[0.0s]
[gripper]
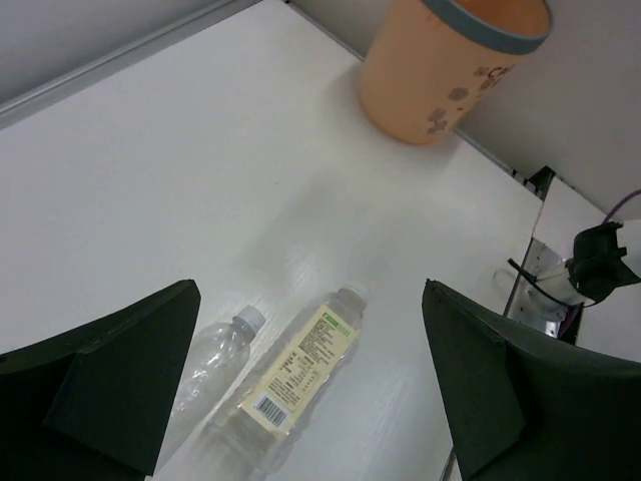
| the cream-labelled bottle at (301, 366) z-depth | 15.8 in |
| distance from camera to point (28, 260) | 17.1 in |
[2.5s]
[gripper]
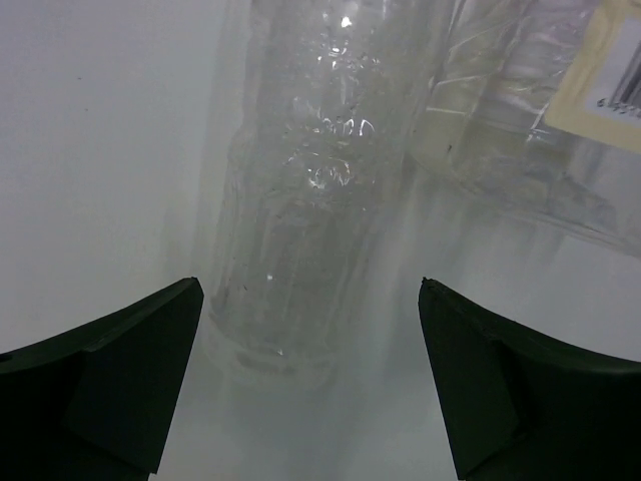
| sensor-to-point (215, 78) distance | 6.4 in |
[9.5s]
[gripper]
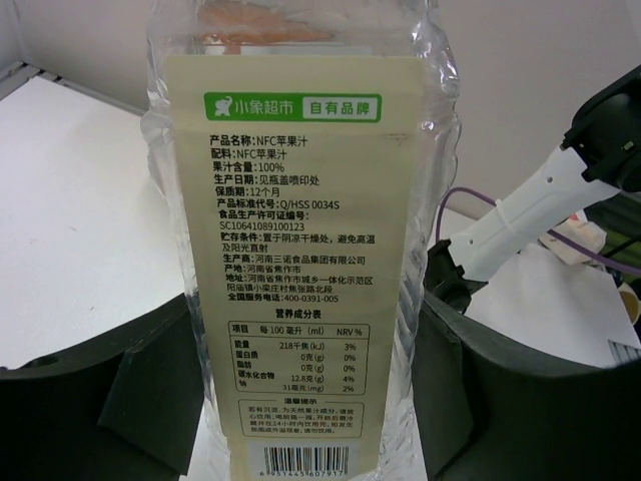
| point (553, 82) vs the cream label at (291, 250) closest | the cream label at (291, 250) |
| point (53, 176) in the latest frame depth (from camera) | 22.8 in |
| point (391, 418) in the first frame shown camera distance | 19.1 in |
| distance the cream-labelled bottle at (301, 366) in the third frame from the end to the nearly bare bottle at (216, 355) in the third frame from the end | 4.5 in |
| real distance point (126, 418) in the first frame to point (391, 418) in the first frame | 17.6 in |
